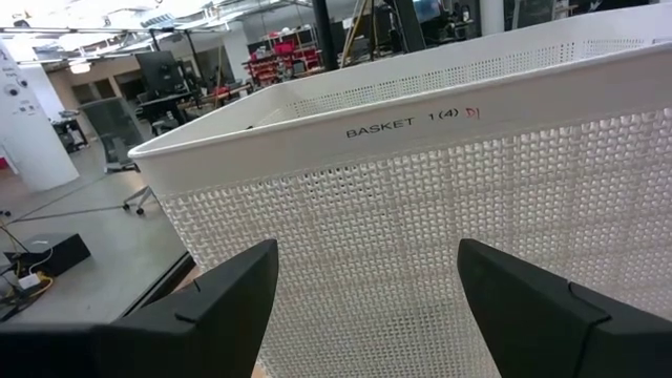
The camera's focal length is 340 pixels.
### Does the spot at pixel x=261, y=54 sit beyond the 3 metres mark from the camera? (yes/no)
Yes

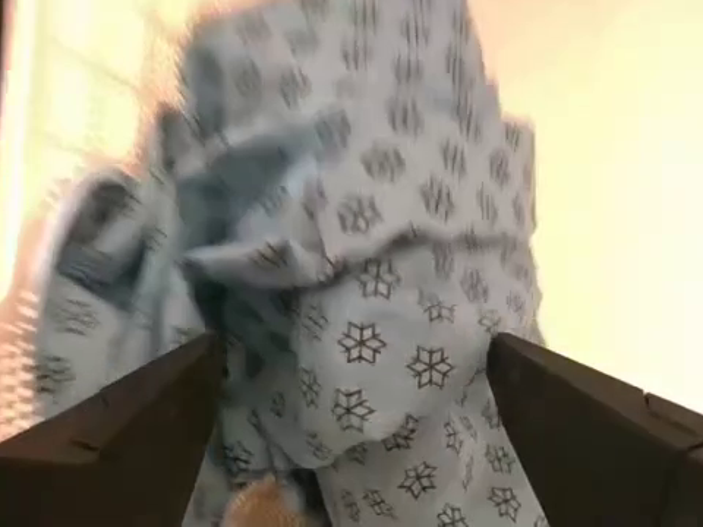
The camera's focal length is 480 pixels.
### Does the spot at pixel x=659, y=466 sit beyond the 0.1 metres mark from the camera? (yes/no)
No

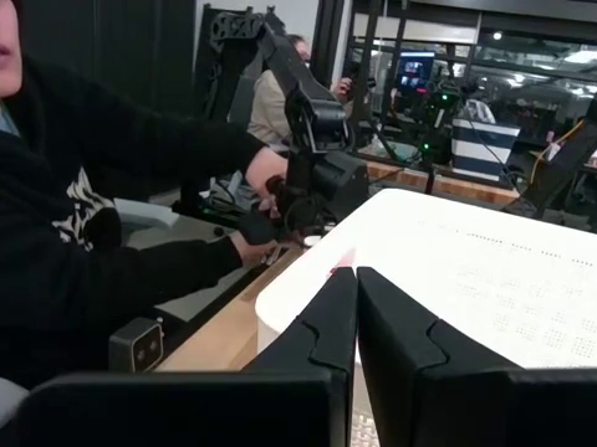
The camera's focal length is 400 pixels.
### Does the spot at pixel x=296, y=386 sit beyond the 0.015 metres mark from the camera? (yes/no)
Yes

